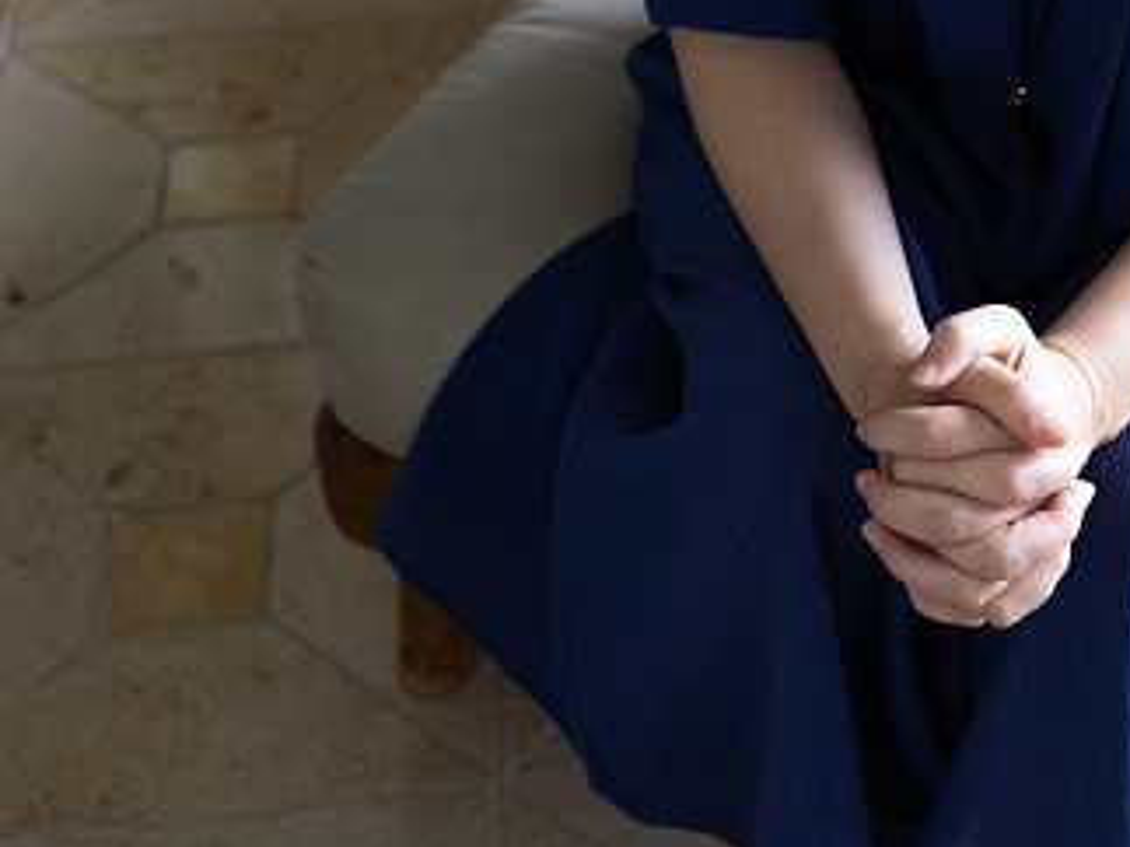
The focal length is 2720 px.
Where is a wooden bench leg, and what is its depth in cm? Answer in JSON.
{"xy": [358, 523], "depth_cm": 138.5}
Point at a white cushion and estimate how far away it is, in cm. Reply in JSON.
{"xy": [509, 190], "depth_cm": 129.7}
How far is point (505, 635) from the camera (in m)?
1.286
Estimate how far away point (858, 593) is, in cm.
117.3
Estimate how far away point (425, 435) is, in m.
1.252
